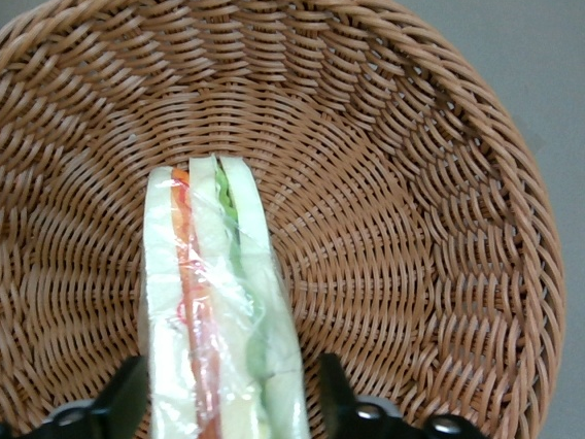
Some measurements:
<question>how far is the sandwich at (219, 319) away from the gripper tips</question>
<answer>About 0.034 metres from the sandwich at (219, 319).</answer>
